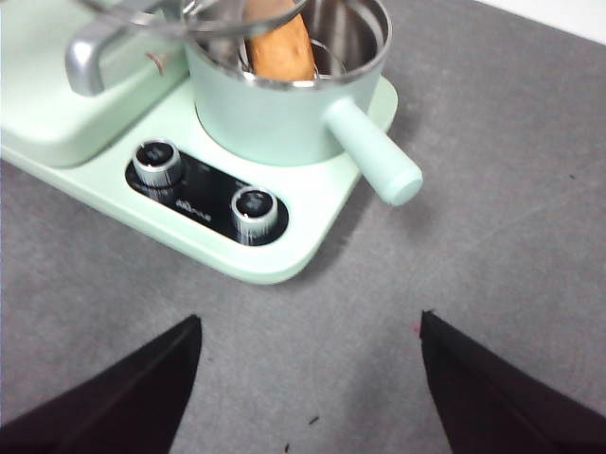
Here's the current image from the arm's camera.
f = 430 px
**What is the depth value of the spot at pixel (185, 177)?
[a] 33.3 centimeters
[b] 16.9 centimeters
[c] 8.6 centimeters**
a

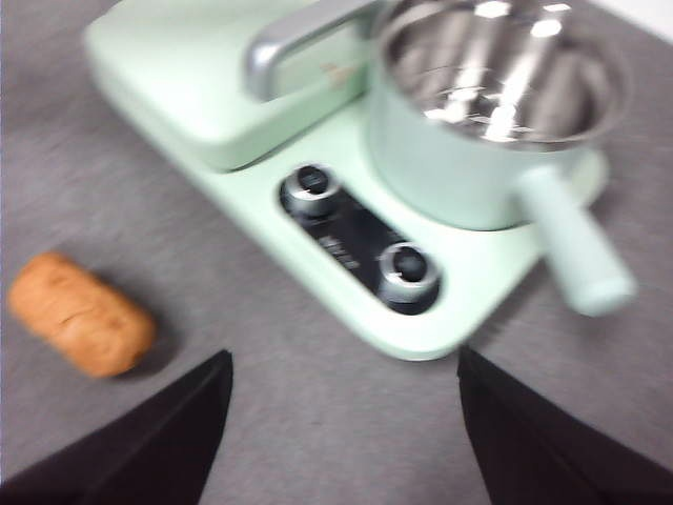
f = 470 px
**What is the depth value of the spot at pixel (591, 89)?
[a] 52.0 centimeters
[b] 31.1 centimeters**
b

